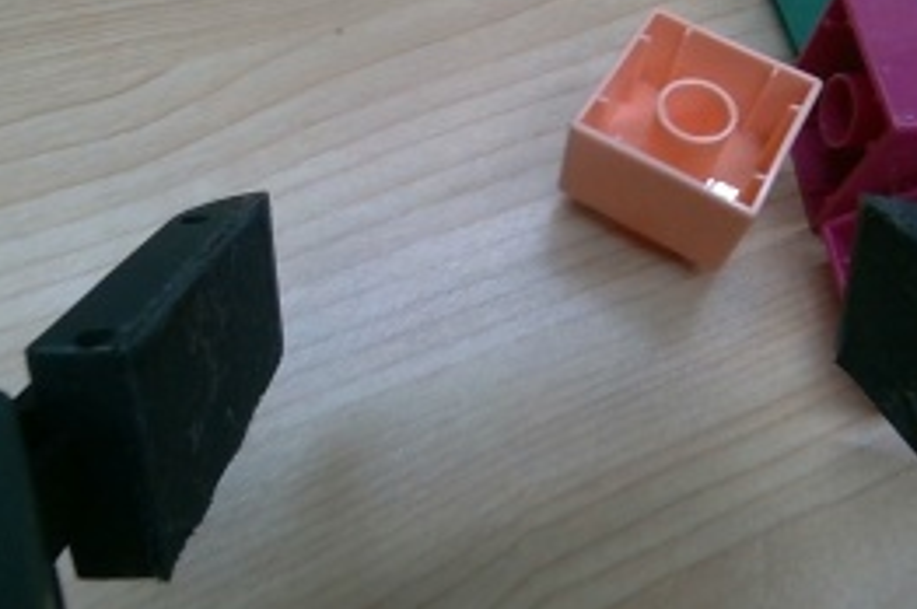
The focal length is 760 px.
[request] How wide should I open the fingers to get around the pale orange hollow plastic brick at (x=691, y=120)? Answer in millimeters.
[reply] 31 mm
